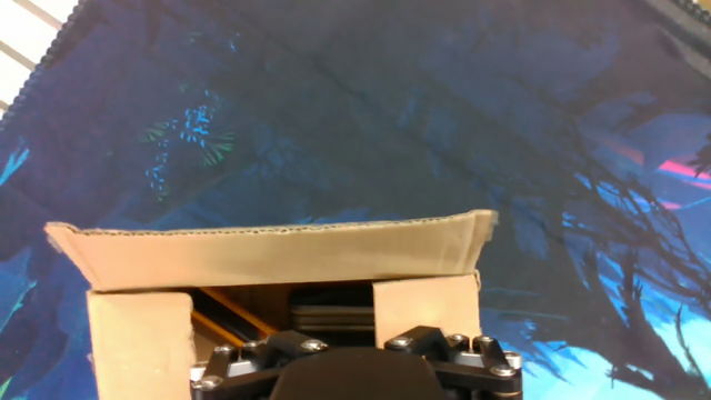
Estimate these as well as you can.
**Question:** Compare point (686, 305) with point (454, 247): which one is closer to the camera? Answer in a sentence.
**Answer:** Of point (454, 247) and point (686, 305), the one nearer the lens is point (454, 247).

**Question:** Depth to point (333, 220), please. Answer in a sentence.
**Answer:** Seen from the camera, point (333, 220) lies at a depth of 417 mm.

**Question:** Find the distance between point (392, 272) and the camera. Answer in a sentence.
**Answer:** Looking through the camera, point (392, 272) is about 234 mm away.

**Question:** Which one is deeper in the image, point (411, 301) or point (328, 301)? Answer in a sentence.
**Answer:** Of the two, point (328, 301) and point (411, 301), the farther is point (328, 301).

